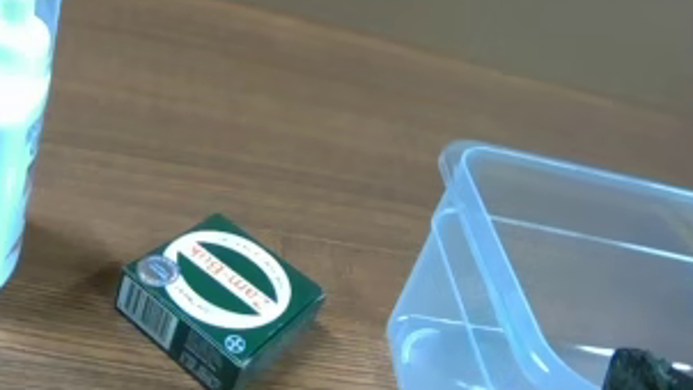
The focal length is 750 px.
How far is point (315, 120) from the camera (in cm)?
49.4
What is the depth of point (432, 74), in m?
0.61
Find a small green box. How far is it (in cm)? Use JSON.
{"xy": [216, 301], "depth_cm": 29.7}
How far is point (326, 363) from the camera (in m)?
0.32
